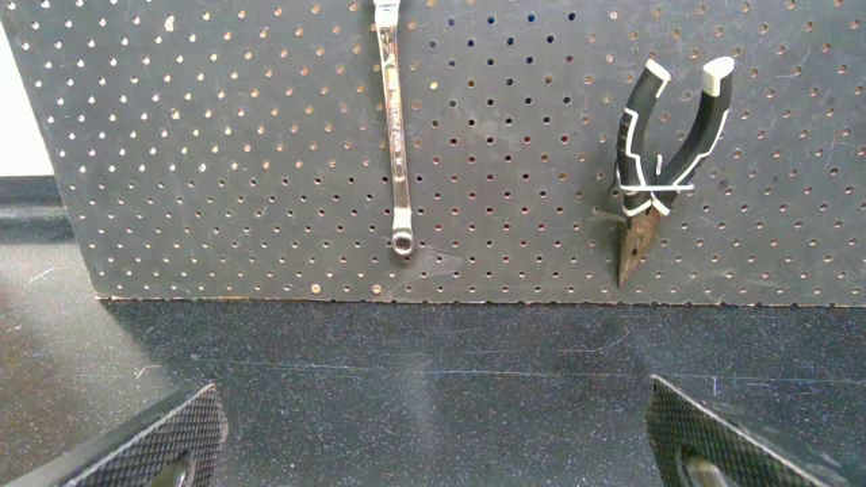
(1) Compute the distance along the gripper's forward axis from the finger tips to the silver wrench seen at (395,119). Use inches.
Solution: about 9.5 in
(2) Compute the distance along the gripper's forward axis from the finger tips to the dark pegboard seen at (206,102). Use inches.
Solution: about 10.0 in
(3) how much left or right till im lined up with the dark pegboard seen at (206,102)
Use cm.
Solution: left: 17.8 cm
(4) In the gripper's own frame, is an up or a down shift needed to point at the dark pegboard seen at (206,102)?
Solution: up
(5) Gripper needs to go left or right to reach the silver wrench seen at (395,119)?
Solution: left
